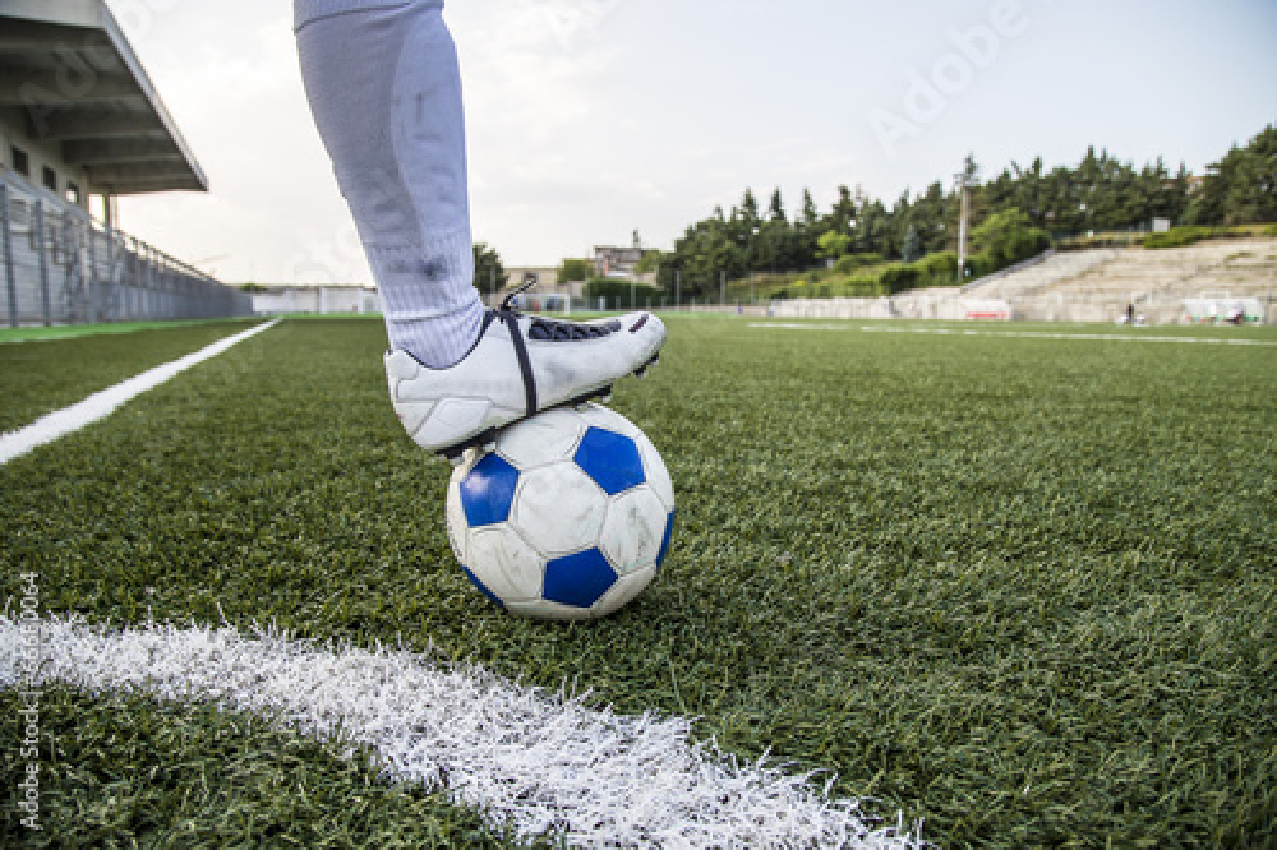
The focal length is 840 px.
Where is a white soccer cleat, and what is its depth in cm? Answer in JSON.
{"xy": [517, 376], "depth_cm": 82.5}
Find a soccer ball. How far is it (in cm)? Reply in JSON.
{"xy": [563, 514], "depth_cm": 80.5}
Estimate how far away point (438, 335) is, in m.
0.831
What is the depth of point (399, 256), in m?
0.815
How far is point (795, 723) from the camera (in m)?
0.660
